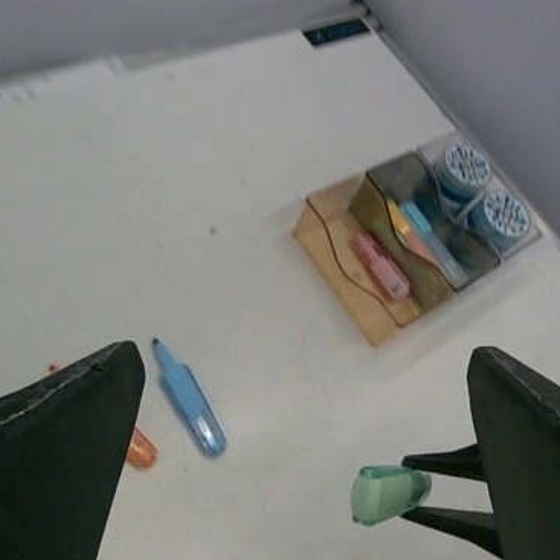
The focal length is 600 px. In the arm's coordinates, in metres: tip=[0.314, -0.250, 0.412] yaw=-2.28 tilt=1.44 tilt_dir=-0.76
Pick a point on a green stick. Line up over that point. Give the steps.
Green stick: pixel (389, 495)
Spot straight below the gripper: (146, 555)
Offset right in the picture: about 0.086 m
Offset up in the picture: about 0.000 m
Picture right, in the arm's axes = (cos(yaw), sin(yaw)) = (cos(-2.28), sin(-2.28)) = (-0.651, -0.759)
Picture up, in the arm's axes = (-sin(yaw), cos(yaw)) = (0.759, -0.651)
Move = offset right * picture right + offset up * picture up = 0.086 * (-0.651, -0.759) + 0.000 * (0.759, -0.651) = (-0.056, -0.065) m
New position = tip + move = (0.314, -0.250) + (-0.056, -0.065) = (0.258, -0.315) m
Length of the move = sqrt((-0.056)^2 + (-0.065)^2) = 0.086 m
Lined up to begin with (within 0.02 m)? 0.086 >= 0.02, so no
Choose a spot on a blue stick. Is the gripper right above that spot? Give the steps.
Blue stick: pixel (186, 397)
Spot straight below the gripper: (146, 555)
Offset right in the picture: about 0.013 m
Offset up in the picture: about 0.125 m
Picture right, in the arm's axes = (cos(yaw), sin(yaw)) = (cos(-2.28), sin(-2.28)) = (-0.651, -0.759)
Picture up, in the arm's axes = (-sin(yaw), cos(yaw)) = (0.759, -0.651)
Move = offset right * picture right + offset up * picture up = 0.013 * (-0.651, -0.759) + 0.125 * (0.759, -0.651) = (0.086, -0.091) m
New position = tip + move = (0.314, -0.250) + (0.086, -0.091) = (0.400, -0.341) m
Length of the move = sqrt(0.086^2 + (-0.091)^2) = 0.125 m
Lined up (within 0.02 m)? 0.125 >= 0.02, so no
